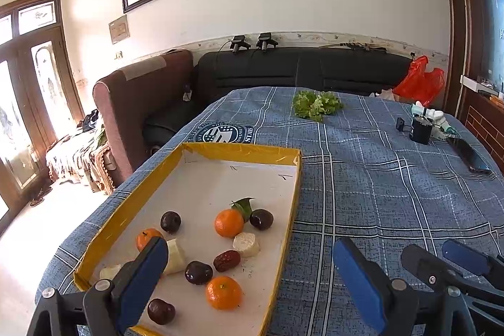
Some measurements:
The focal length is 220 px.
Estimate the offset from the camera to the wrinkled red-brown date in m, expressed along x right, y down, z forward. [-0.026, 0.091, 0.224]
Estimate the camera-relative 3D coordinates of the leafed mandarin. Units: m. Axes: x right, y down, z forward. [-0.026, 0.053, 0.257]
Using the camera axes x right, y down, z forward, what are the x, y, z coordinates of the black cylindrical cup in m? [0.400, -0.113, 0.394]
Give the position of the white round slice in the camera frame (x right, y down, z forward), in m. [-0.005, 0.076, 0.240]
